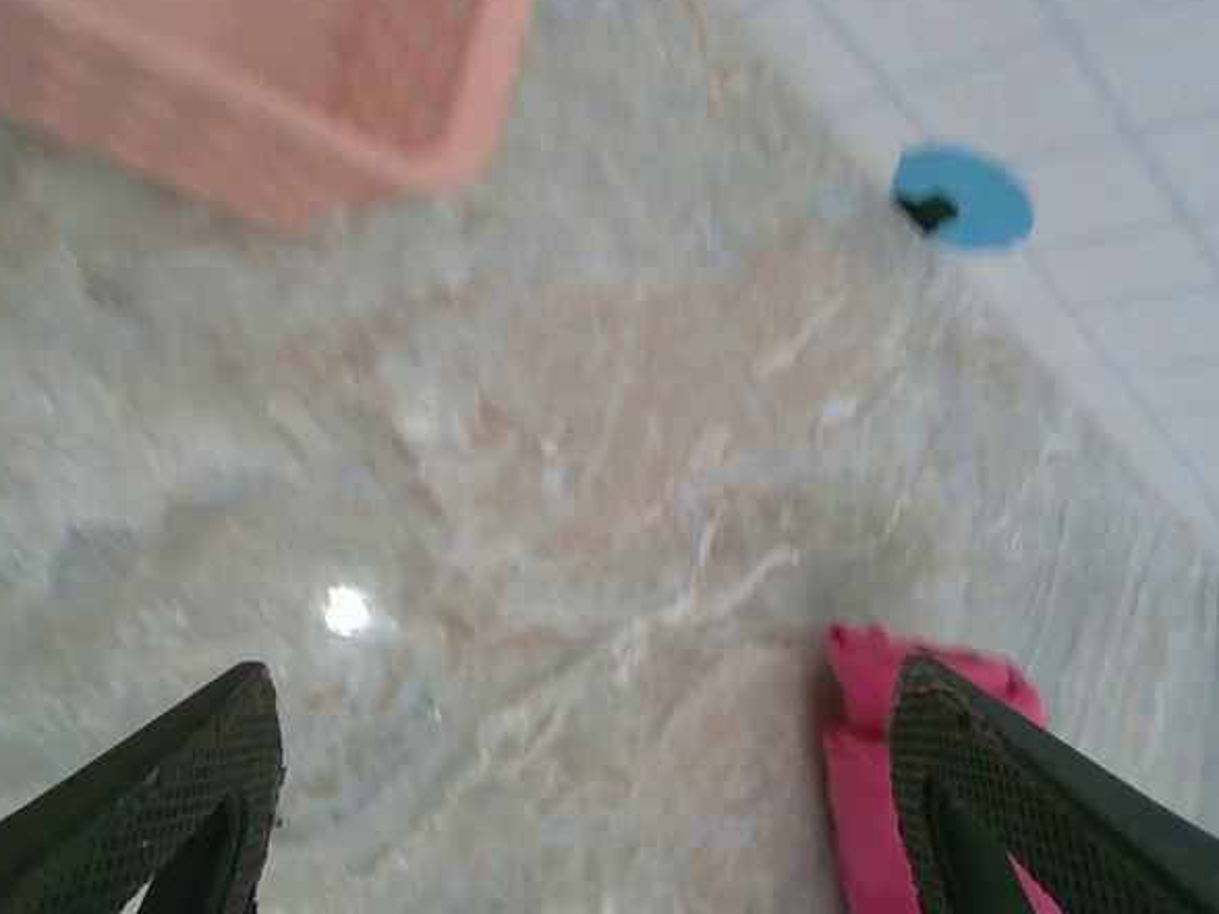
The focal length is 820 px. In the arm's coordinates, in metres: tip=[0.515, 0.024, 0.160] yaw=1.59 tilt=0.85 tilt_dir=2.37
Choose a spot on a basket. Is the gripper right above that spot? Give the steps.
Basket: pixel (291, 69)
Going straight down, the gripper lands at: (223, 592)
Gap right in the picture ~ 0.012 m
Gap up in the picture ~ 0.146 m
Picture right, in the arm's axes = (cos(yaw), sin(yaw)) = (cos(1.59), sin(1.59)) = (-0.019, 1.000)
Picture up, in the arm's axes = (-sin(yaw), cos(yaw)) = (-1.000, -0.019)
Move = gap right * picture right + gap up * picture up = 0.012 * (-0.019, 1.000) + 0.146 * (-1.000, -0.019) = (-0.146, 0.009) m
Target = tip + move = (0.515, 0.024) + (-0.146, 0.009) = (0.369, 0.033) m
Length of the move = sqrt((-0.146)**2 + 0.009**2) = 0.146 m
Lined up (within 0.02 m)? 0.146 >= 0.02, so no
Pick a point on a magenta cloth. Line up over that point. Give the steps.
Magenta cloth: pixel (875, 881)
Going straight down, the gripper lands at: (223, 592)
Gap right in the picture ~ 0.258 m
Gap up in the picture ~ -0.138 m
Picture right, in the arm's axes = (cos(yaw), sin(yaw)) = (cos(1.59), sin(1.59)) = (-0.019, 1.000)
Picture up, in the arm's axes = (-sin(yaw), cos(yaw)) = (-1.000, -0.019)
Move = gap right * picture right + gap up * picture up = 0.258 * (-0.019, 1.000) + (-0.138) * (-1.000, -0.019) = (0.133, 0.261) m
Target = tip + move = (0.515, 0.024) + (0.133, 0.261) = (0.648, 0.285) m
Length of the move = sqrt(0.133**2 + 0.261**2) = 0.293 m
Lined up to begin with (within 0.02 m)? 0.293 >= 0.02, so no
